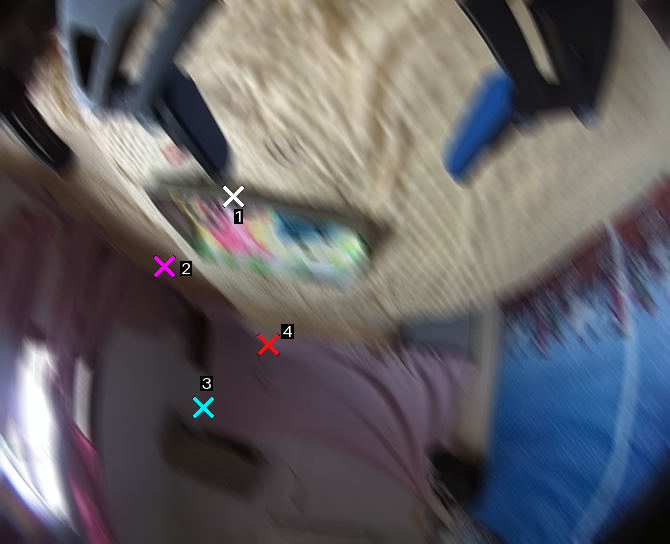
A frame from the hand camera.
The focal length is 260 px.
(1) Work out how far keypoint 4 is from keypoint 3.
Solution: 2.9 ft
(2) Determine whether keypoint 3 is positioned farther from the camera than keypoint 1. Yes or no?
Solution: yes
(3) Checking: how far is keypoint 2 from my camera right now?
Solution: 3.4 ft
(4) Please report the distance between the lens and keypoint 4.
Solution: 4.6 ft
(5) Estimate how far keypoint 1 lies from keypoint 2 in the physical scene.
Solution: 3.4 ft
